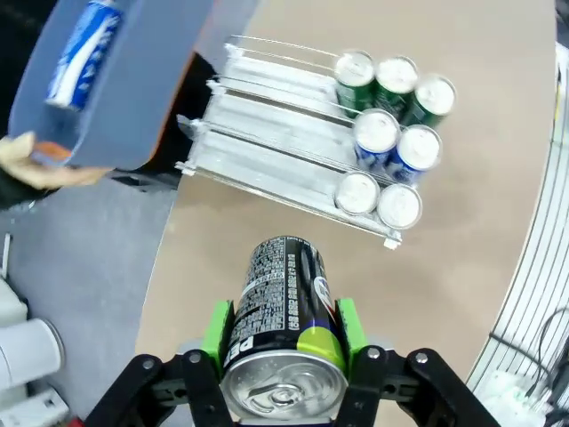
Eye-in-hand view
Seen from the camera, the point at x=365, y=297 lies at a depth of 19.0 in.
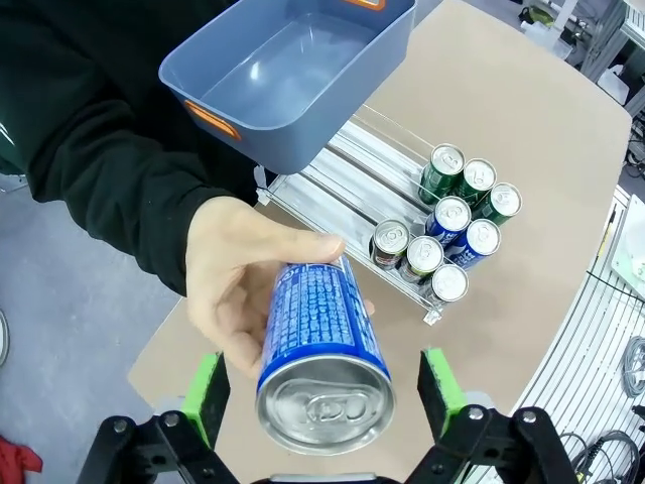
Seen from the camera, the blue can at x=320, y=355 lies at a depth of 4.6 in.
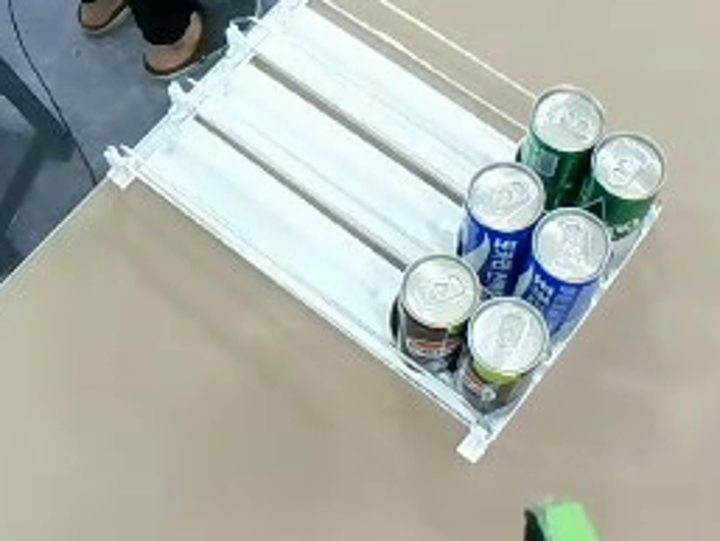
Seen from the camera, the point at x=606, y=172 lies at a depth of 25.9 in.
